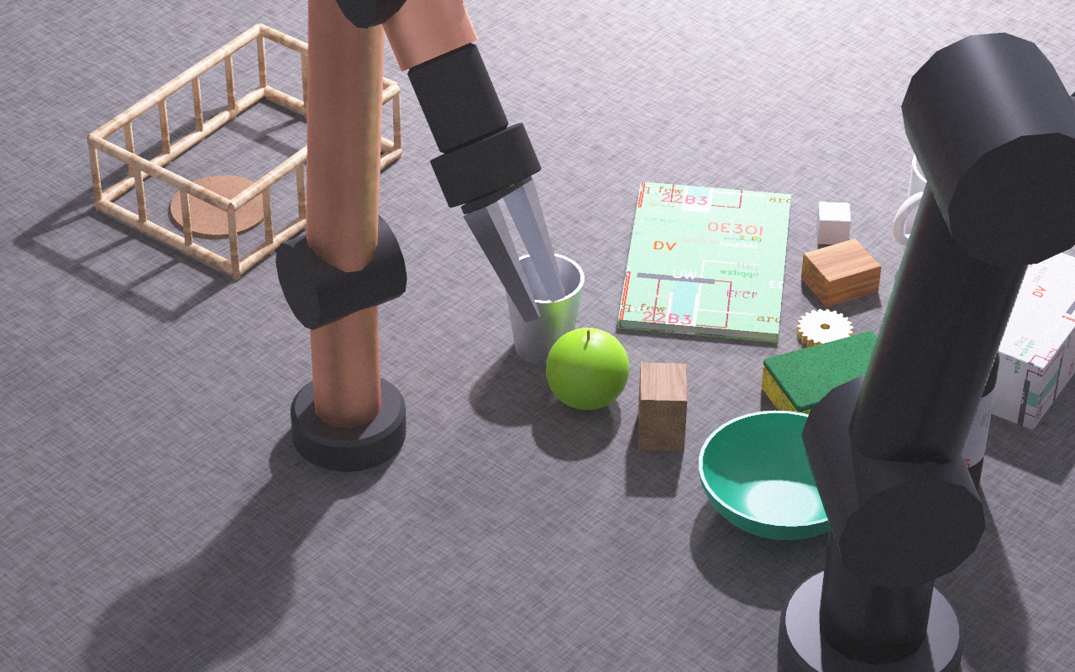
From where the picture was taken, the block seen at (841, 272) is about two hundred thirty-three centimetres away.
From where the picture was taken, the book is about two hundred thirty-seven centimetres away.
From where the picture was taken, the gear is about two hundred thirty-one centimetres away.
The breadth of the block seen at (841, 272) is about seven centimetres.
